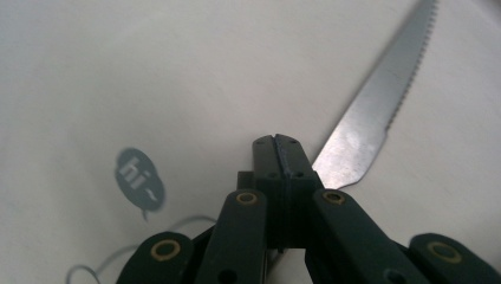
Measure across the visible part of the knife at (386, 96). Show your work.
Physical size ≈ 1.8 cm
Opposite edges: (365, 83), (400, 105)
Size in pixels = √((400 − 365)² + (105 − 83)²) = 41 px
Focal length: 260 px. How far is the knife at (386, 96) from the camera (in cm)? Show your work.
Distance from the camera = focal length × physical size ÷ size in pixels = 260 × 1.8 ÷ 41 = 11.4 cm
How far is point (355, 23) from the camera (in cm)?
11.9
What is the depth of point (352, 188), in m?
0.108
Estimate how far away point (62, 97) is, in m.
0.125
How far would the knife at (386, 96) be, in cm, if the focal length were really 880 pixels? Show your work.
Distance from the camera = focal length × physical size ÷ size in pixels = 880 × 1.8 ÷ 41 = 38.6 cm
